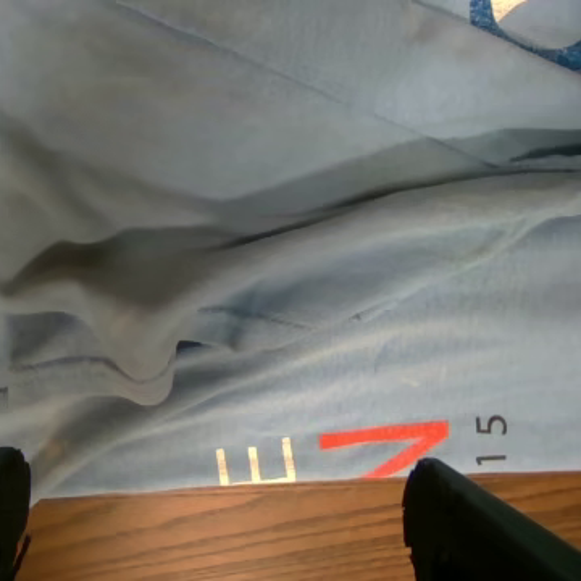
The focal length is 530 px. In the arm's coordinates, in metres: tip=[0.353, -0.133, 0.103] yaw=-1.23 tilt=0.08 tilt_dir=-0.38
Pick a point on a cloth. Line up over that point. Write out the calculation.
Cloth: pixel (221, 249)
Going straight down, the gripper lands at: (203, 282)
Error right in the picture ≈ 0.007 m
Error up in the picture ≈ 0.010 m
Picture right, in the arm's axes = (cos(yaw), sin(yaw)) = (cos(-1.23), sin(-1.23)) = (0.334, -0.942)
Picture up, in the arm's axes = (-sin(yaw), cos(yaw)) = (0.942, 0.334)
Move = error right × picture right + error up × picture up = 0.007 × (0.334, -0.942) + 0.010 × (0.942, 0.334) = (0.012, -0.003) m
New position = tip + move = (0.353, -0.133) + (0.012, -0.003) = (0.365, -0.136) m
Length of the move = √(0.012² + (-0.003)²) = 0.012 m
Already lined up (within 0.02 m)? 0.012 < 0.02, so yes
